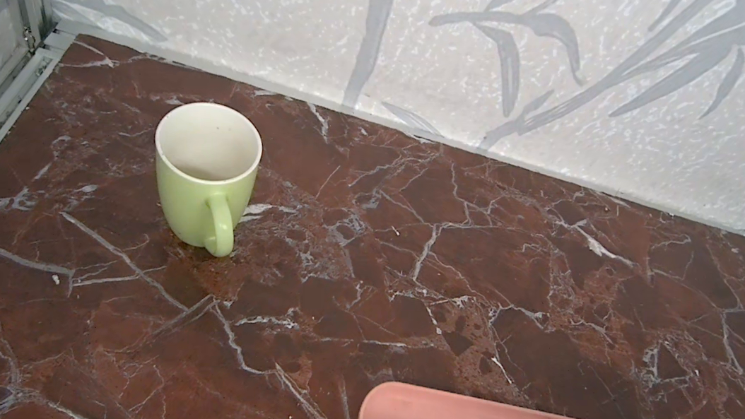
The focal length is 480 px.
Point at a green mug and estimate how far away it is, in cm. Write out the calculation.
Position in the image: (208, 144)
Edge pixels: (180, 237), (221, 104)
Size in the image = sqrt((221 - 180)^2 + (237 - 104)^2) = 139 px
Physical size ≈ 11.2 cm
Depth = focal length * physical size / size in the image = 480 * 11.2 / 139 = 38.7 cm
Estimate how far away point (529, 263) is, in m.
0.558
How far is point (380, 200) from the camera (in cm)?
54.3
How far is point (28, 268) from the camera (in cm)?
38.4
